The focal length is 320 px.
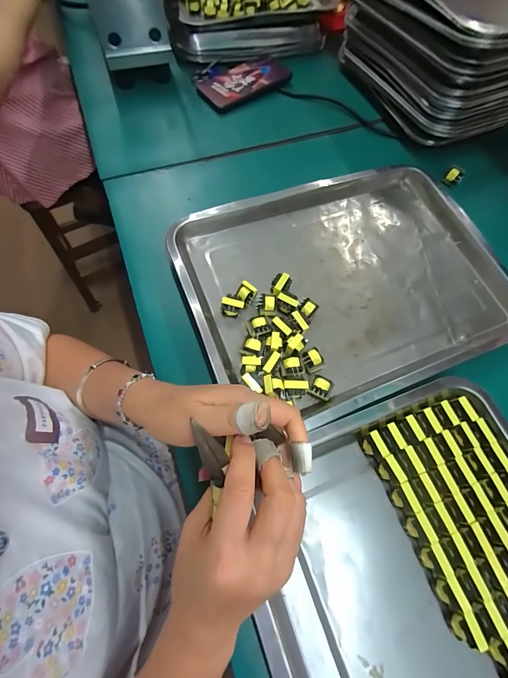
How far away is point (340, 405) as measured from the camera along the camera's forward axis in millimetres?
318

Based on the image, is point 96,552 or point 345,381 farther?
point 345,381

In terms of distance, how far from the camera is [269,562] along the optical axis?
0.614ft

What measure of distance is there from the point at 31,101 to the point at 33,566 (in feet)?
2.64

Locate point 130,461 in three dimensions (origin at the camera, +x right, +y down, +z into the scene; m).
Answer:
(-0.138, 0.138, 0.370)

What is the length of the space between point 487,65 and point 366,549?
0.57m

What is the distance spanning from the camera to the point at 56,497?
0.25 m

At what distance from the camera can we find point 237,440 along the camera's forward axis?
0.722 ft

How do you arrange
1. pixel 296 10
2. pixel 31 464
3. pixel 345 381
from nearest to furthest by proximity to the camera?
pixel 31 464 → pixel 345 381 → pixel 296 10

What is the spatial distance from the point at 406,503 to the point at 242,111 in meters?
0.59

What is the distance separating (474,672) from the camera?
0.854ft

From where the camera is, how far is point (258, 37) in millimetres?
569

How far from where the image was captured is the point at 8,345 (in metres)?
0.29

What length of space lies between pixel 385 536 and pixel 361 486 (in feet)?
0.14

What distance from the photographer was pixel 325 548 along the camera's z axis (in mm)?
286

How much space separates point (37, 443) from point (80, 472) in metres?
0.04

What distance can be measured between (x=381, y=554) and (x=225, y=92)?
26.21 inches

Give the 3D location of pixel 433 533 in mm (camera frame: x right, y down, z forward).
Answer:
(152, 164, 272)

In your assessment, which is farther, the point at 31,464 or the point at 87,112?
the point at 87,112

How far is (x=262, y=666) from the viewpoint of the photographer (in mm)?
254

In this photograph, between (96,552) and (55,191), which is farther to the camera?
(55,191)

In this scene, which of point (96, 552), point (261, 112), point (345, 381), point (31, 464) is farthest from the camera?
point (261, 112)

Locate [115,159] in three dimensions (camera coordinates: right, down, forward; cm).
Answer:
(-19.8, -25.9, 45.9)
